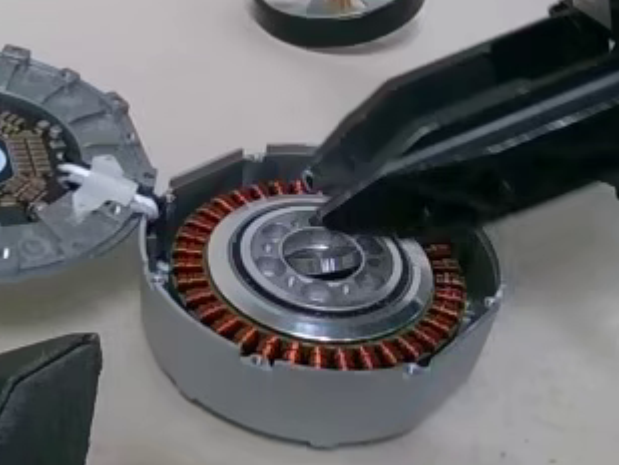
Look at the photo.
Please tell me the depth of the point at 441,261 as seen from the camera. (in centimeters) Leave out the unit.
18.9
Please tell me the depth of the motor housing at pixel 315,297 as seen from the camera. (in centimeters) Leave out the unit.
17.5
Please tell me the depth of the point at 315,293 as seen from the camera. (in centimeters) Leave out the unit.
17.6
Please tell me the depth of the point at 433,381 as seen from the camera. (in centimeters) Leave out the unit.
17.1
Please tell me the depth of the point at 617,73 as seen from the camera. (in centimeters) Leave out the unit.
15.6
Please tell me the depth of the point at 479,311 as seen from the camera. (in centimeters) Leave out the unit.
17.5
